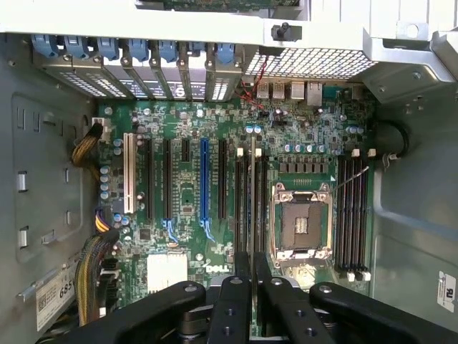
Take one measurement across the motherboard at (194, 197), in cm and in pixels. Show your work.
Real size ≈ 31.9 cm
Endpoints: (99, 202), (370, 188)
Apparent size = √((370 - 99)² + (202 - 188)²) = 271 px
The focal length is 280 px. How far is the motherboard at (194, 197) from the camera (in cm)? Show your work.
Distance = focal length · real size / apparent size = 280 · 31.9 / 271 = 33.0 cm
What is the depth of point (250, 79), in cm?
29.1
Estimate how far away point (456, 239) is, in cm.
23.2
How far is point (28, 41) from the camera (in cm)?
19.1
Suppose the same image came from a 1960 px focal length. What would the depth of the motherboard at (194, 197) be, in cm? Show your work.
Distance = focal length · real size / apparent size = 1960 · 31.9 / 271 = 230.7 cm
